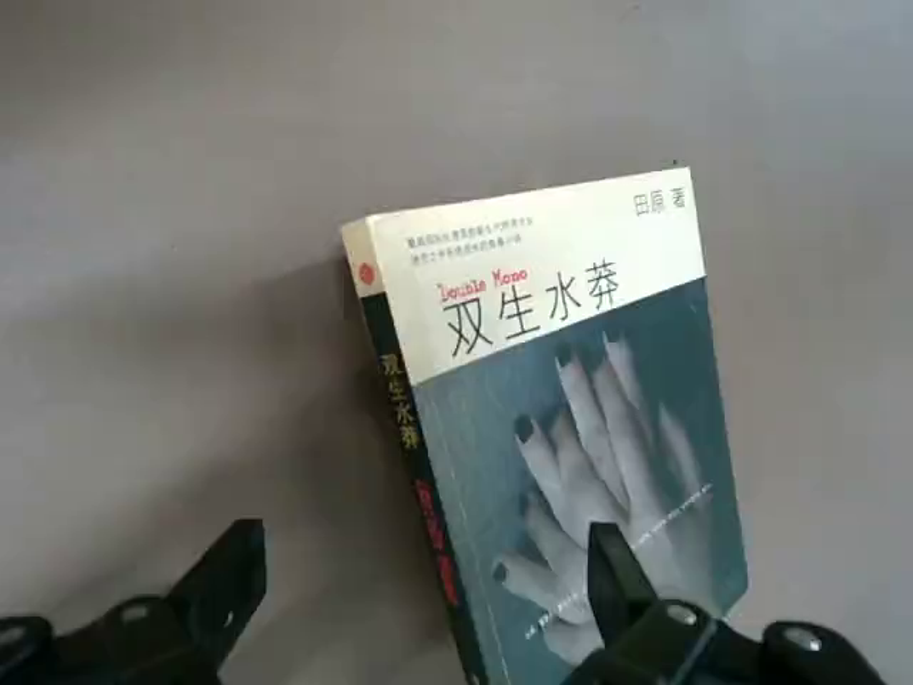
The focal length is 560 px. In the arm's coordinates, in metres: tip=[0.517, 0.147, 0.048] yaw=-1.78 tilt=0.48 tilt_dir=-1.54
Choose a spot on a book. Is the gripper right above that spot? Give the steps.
Book: pixel (539, 331)
Spot straight below the gripper: (376, 488)
Error right in the image: about 0.051 m
Error up in the image: about 0.056 m
Image right, in the arm's axes = (cos(yaw), sin(yaw)) = (cos(-1.78), sin(-1.78)) = (-0.208, -0.978)
Image up, in the arm's axes = (-sin(yaw), cos(yaw)) = (0.978, -0.208)
Move = error right * image right + error up * image up = 0.051 * (-0.208, -0.978) + 0.056 * (0.978, -0.208) = (0.044, -0.062) m
New position = tip + move = (0.517, 0.147) + (0.044, -0.062) = (0.561, 0.085) m
Length of the move = sqrt(0.044^2 + (-0.062)^2) = 0.076 m
Lined up (within 0.02 m)? 0.076 >= 0.02, so no
